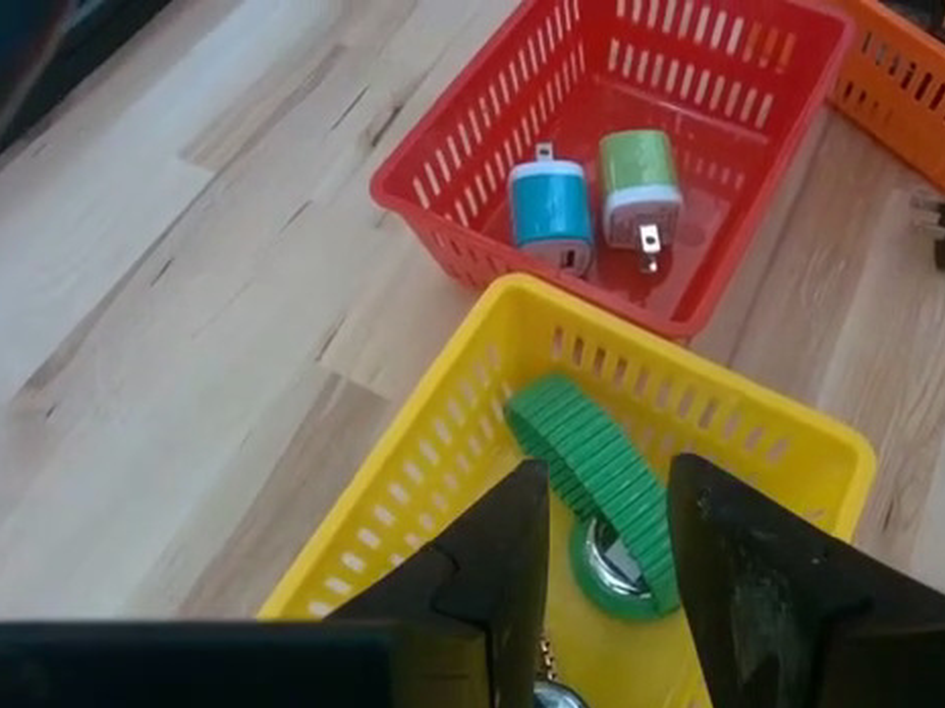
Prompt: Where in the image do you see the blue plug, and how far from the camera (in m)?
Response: (550, 210), 0.23 meters

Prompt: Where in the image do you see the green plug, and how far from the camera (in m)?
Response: (642, 188), 0.24 meters

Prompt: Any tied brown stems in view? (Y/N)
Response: N

